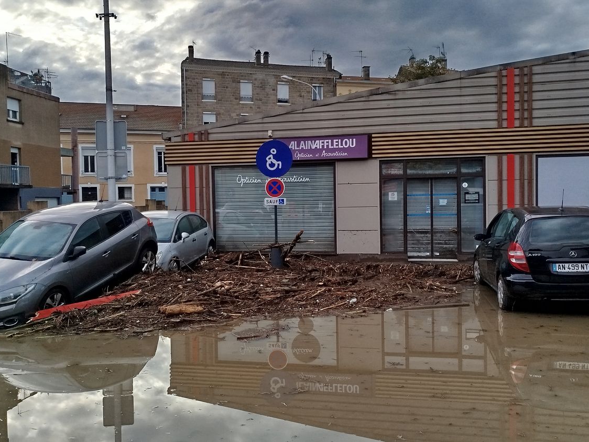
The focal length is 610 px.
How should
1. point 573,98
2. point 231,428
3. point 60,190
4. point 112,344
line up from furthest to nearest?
point 60,190 > point 573,98 > point 112,344 > point 231,428

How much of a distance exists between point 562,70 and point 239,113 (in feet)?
132

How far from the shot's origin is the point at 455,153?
14211mm

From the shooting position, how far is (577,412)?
4761mm

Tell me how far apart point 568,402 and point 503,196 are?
975cm

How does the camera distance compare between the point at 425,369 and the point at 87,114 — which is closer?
the point at 425,369

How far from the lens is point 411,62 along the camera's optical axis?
108 ft

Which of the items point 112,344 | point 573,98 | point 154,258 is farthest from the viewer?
point 573,98

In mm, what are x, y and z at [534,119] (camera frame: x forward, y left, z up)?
(13979, -5468, 2315)

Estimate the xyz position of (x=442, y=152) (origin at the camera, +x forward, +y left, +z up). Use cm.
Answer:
(1426, -343, 160)

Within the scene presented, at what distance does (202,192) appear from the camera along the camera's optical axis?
15547 millimetres

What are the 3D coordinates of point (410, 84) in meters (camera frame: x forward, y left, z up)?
(14.32, -2.70, 3.18)

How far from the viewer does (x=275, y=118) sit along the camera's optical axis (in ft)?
49.3

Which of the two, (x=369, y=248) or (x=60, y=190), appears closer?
(x=369, y=248)

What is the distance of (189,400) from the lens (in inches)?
204

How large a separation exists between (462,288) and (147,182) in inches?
1727

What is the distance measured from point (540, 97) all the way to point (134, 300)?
10.2m

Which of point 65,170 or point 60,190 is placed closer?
point 60,190

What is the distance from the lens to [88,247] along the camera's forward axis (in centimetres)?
942

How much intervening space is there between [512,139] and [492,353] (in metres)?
8.64

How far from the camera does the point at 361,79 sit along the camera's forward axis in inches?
2285

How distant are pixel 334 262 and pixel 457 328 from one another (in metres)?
5.95

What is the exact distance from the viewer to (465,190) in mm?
14323
